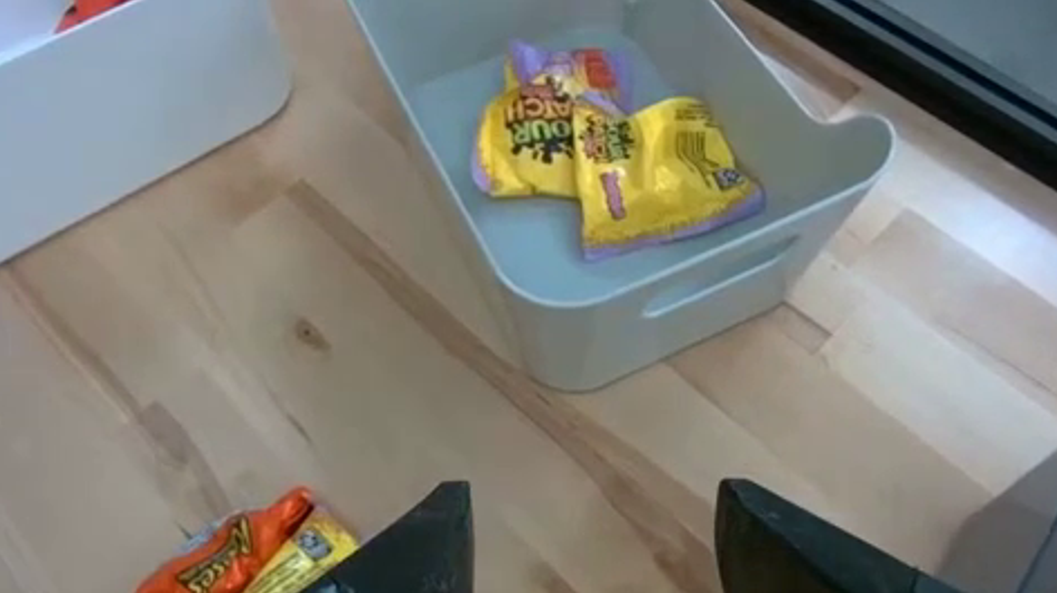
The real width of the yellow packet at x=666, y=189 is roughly 6.9 centimeters.
